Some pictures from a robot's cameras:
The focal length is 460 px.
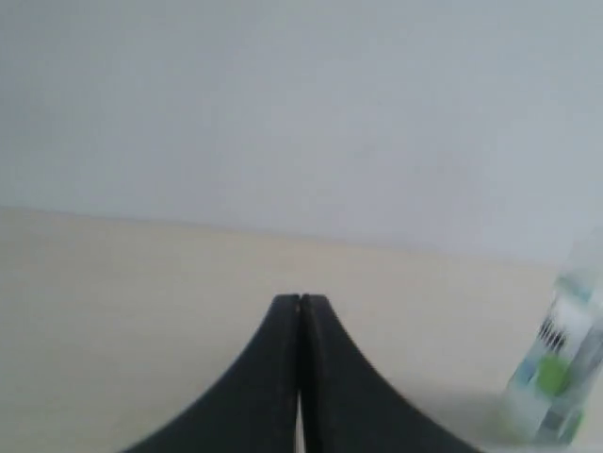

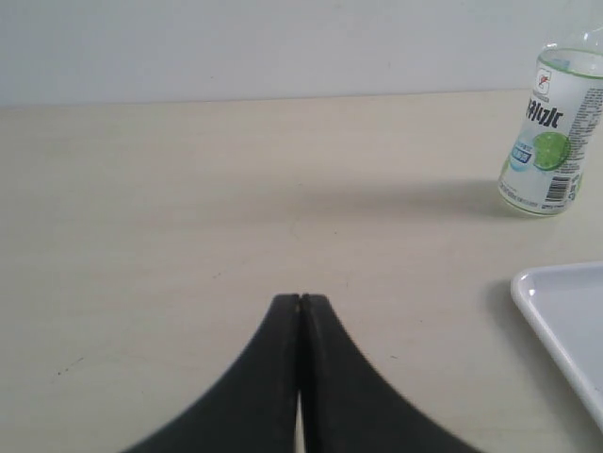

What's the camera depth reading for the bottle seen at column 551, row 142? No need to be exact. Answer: roughly 409 millimeters
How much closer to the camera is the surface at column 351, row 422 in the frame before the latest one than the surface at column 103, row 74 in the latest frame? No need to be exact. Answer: 555 millimeters
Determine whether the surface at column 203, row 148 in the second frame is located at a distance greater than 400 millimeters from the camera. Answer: yes
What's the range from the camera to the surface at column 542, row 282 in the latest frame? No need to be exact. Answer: roughly 364 millimeters
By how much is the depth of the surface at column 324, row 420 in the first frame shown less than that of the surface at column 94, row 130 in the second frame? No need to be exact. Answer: 513 millimeters
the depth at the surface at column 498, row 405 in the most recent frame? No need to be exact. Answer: roughly 292 millimeters
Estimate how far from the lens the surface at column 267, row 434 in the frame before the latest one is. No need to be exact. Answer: roughly 61 millimeters
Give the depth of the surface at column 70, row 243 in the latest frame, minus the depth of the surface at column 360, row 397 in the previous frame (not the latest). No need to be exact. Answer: 338 millimeters
